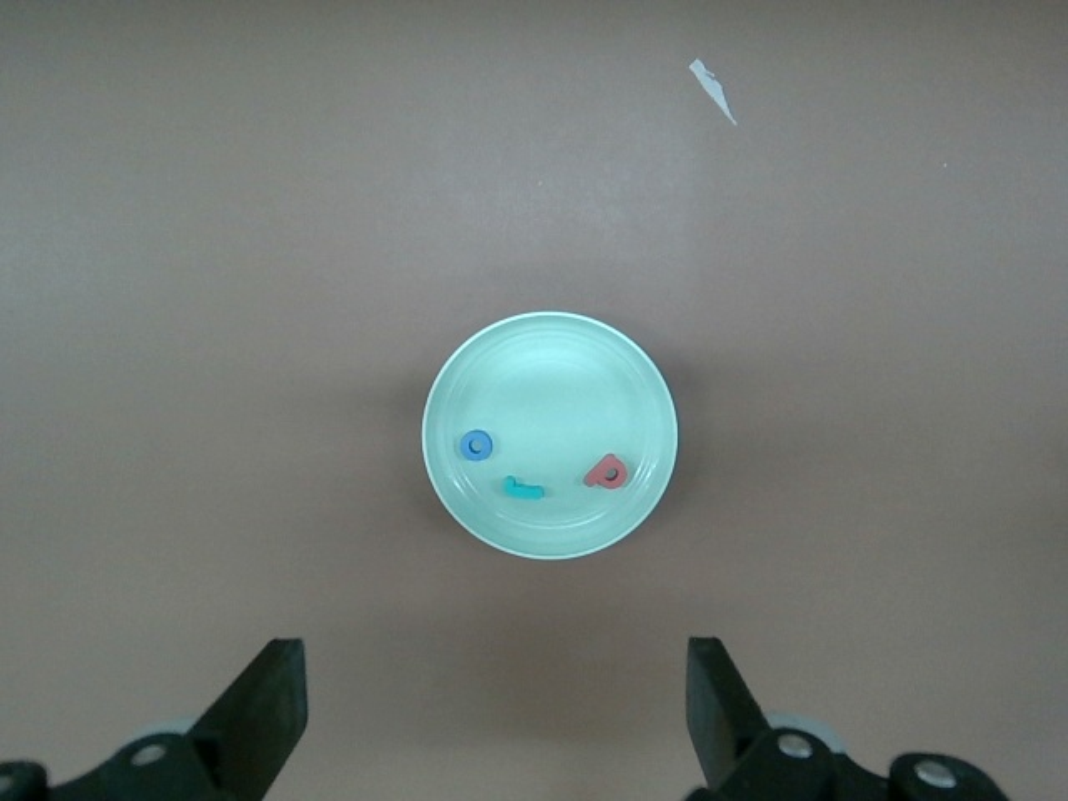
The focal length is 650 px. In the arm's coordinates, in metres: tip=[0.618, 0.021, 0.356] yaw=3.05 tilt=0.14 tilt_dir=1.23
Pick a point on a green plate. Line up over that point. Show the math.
Green plate: at (558, 396)
Spot straight below the gripper: (542, 383)
Gap right in the image ≈ 0.013 m
Gap up in the image ≈ -0.010 m
Image right, in the arm's axes = (cos(yaw), sin(yaw)) = (cos(3.05), sin(3.05)) = (-0.996, 0.091)
Image up, in the arm's axes = (-sin(yaw), cos(yaw)) = (-0.091, -0.996)
Move = gap right * image right + gap up * image up = 0.013 * (-0.996, 0.091) + (-0.010) * (-0.091, -0.996) = (-0.012, 0.011) m
New position = tip + move = (0.618, 0.021) + (-0.012, 0.011) = (0.606, 0.032) m
Length of the move = sqrt((-0.012)^2 + 0.011^2) = 0.016 m
Lined up before moving (within 0.02 m)? 0.016 < 0.02, so yes
